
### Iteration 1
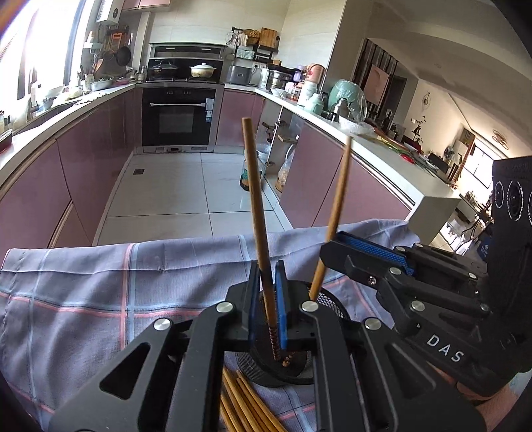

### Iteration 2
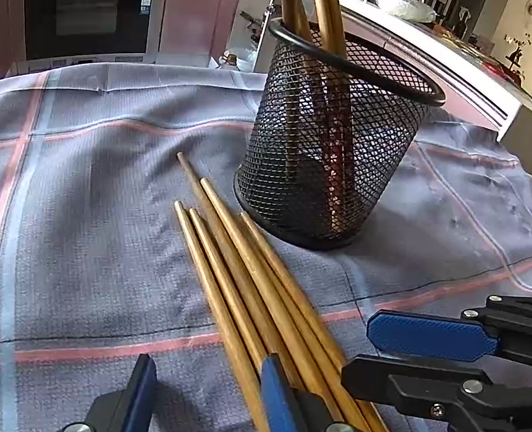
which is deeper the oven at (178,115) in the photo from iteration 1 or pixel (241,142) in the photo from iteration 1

My answer is pixel (241,142) in the photo from iteration 1.

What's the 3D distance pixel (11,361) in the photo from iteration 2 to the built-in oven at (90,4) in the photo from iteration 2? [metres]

Approximately 2.22 m.

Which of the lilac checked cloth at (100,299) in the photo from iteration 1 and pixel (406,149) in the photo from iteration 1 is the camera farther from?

The farther one is pixel (406,149) in the photo from iteration 1.

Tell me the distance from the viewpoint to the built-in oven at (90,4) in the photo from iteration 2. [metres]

The camera is 1.66 m from the built-in oven at (90,4) in the photo from iteration 2.

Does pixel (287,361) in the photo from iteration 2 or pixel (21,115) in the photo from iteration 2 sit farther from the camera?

Pixel (21,115) in the photo from iteration 2 sits farther back.

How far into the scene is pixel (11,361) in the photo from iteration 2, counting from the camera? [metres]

It's roughly 0.10 m from the lens.

